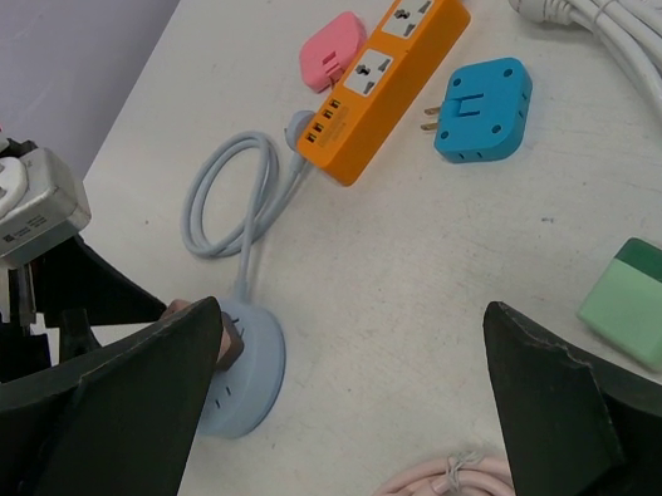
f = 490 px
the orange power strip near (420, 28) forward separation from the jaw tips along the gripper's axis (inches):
10.3
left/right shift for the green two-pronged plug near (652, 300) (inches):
right by 4.9
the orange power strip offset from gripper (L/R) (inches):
right by 1.5
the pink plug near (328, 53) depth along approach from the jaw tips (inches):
12.8
